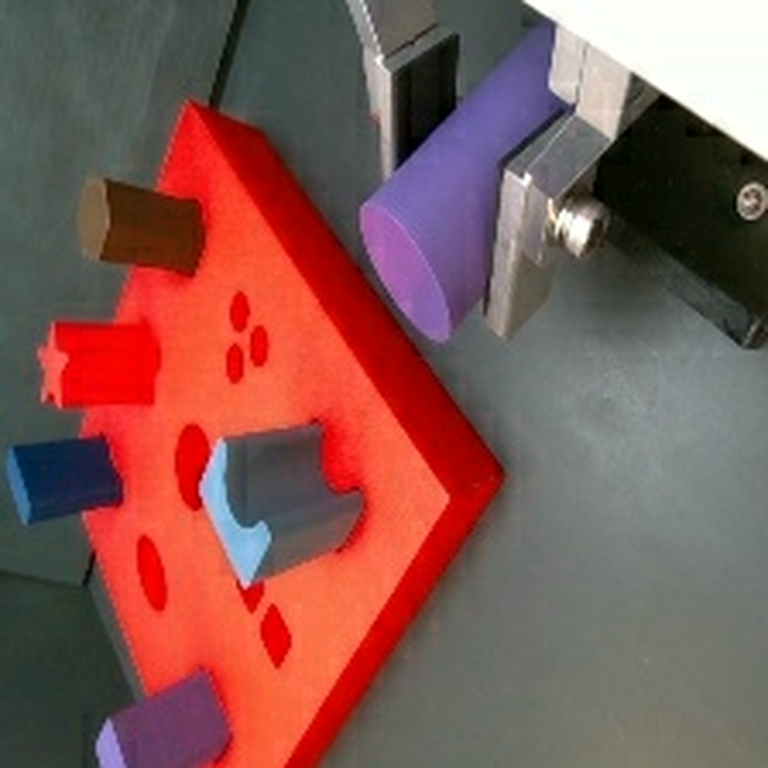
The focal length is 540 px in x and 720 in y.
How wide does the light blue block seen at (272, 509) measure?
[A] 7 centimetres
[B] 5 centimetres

B

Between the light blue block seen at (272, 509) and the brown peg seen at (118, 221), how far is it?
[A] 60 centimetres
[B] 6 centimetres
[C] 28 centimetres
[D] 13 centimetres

D

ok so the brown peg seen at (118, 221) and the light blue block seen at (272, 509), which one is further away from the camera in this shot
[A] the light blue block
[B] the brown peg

B

